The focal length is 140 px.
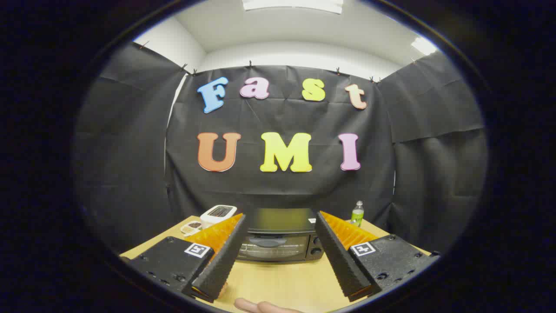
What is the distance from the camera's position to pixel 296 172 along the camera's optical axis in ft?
2.786

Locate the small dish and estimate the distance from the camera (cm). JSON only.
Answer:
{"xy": [191, 227], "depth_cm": 50.5}

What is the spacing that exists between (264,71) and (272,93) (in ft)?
0.934

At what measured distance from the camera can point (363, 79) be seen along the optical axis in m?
0.959

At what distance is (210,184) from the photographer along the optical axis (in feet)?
2.538

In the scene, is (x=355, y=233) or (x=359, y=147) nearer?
(x=355, y=233)

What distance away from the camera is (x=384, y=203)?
0.821m

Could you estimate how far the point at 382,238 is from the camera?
0.201 feet

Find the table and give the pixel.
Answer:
(282, 283)

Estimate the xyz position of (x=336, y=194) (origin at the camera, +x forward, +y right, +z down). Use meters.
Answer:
(0.845, 0.358, 0.268)

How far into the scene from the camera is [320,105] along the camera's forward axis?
91.9cm

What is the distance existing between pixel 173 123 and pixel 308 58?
4.388 feet

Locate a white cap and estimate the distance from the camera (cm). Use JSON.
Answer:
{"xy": [359, 203], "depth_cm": 55.5}

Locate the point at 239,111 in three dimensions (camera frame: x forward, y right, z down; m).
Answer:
(0.876, -0.287, -0.368)

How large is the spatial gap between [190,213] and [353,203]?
1.122 m

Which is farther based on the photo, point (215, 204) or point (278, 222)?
point (215, 204)

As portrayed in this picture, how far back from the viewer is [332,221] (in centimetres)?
11.7

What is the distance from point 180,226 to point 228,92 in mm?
1061

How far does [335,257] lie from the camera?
6.9 centimetres

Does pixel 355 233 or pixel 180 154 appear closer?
pixel 355 233
